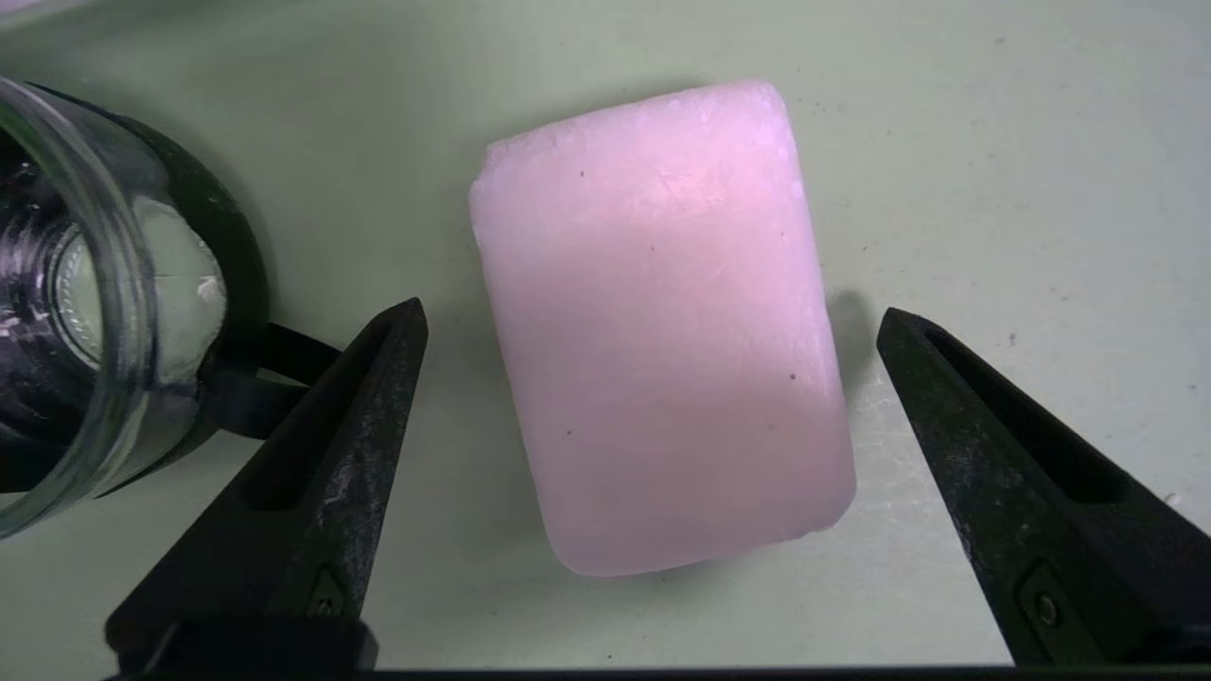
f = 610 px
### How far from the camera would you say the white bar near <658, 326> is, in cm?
Maybe 10.7 centimetres.

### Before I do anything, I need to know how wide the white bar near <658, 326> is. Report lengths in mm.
roughly 58 millimetres

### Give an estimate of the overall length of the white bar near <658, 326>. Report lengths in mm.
I'd guess 83 millimetres.

